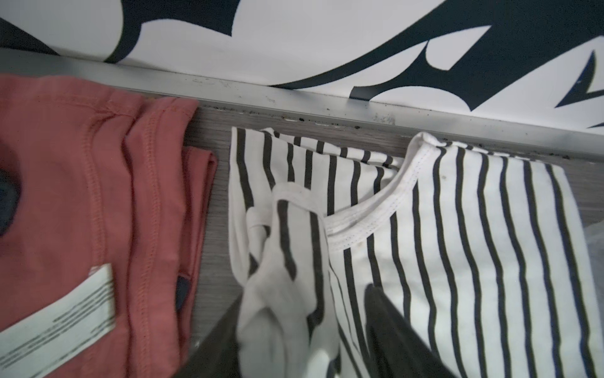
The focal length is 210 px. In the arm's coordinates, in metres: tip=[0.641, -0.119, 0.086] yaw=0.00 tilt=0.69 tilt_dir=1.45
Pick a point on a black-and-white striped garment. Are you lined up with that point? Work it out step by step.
Black-and-white striped garment: pixel (454, 226)
Where the gripper would land, going straight down: (297, 284)
Offset right in the picture ≈ 0.117 m
Offset up in the picture ≈ 0.035 m
Picture right, in the arm's axes = (cos(yaw), sin(yaw)) = (cos(0.00), sin(0.00)) = (1.000, 0.000)
Picture up, in the arm's axes = (-sin(yaw), cos(yaw)) = (0.000, 1.000)
Move = offset right · picture right + offset up · picture up = 0.117 · (1.000, 0.000) + 0.035 · (0.000, 1.000) = (0.117, 0.035) m
Target = tip + move = (0.641, -0.119) + (0.117, 0.035) = (0.758, -0.084) m
Distance to move = √(0.117² + 0.035²) = 0.122 m
Lined up (within 0.02 m)? 0.122 ≥ 0.02, so no
